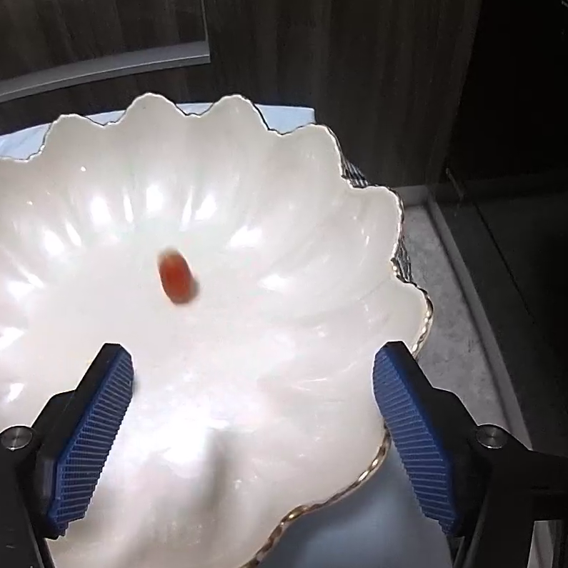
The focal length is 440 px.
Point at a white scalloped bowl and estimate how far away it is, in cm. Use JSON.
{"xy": [75, 198], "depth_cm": 29.3}
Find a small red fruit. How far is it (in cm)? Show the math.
Position in the image: (175, 277)
Opposite edges: (163, 252), (189, 303)
Apparent size = sqrt((189 - 163)^2 + (303 - 252)^2) = 57 px
Actual size: about 3.4 cm
Distance = focal length * actual size / apparent size = 440 * 3.4 / 57 = 26.2 cm
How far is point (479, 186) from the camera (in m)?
0.660
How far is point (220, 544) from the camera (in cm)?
13.5
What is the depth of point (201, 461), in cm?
19.1
